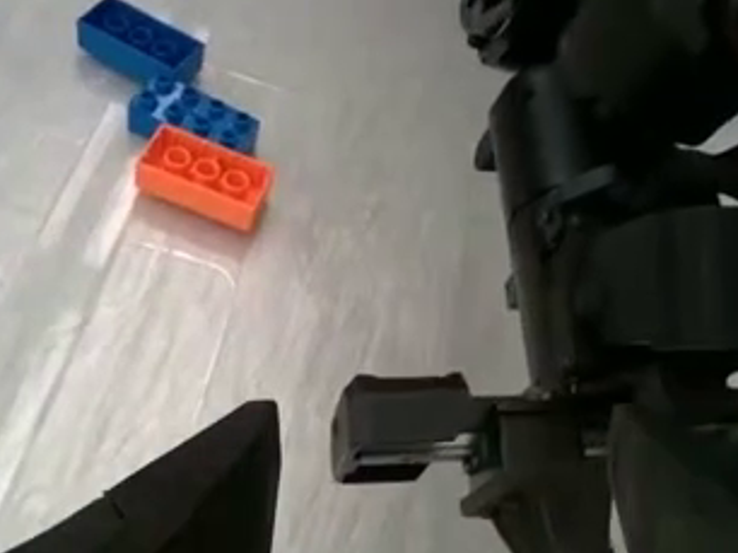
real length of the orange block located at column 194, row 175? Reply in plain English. I'd guess 6.6 cm.
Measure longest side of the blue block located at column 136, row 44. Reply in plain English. It measures roughly 7.2 cm.
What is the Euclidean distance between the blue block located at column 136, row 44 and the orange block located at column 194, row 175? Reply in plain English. The distance is about 9.9 cm.
